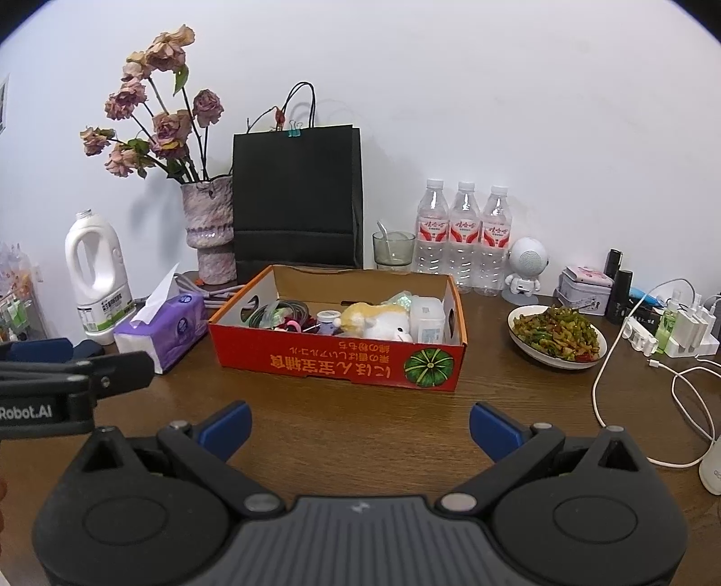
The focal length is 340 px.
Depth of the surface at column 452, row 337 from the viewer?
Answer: ~45.6 centimetres.
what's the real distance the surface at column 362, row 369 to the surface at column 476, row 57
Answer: ~63.2 centimetres.
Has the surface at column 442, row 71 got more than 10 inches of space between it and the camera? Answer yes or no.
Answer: Yes.
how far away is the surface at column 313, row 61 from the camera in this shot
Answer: ~54.0 centimetres.
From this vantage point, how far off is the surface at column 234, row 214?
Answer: ~61.7 centimetres.
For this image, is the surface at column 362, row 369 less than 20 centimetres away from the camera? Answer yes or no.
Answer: No.
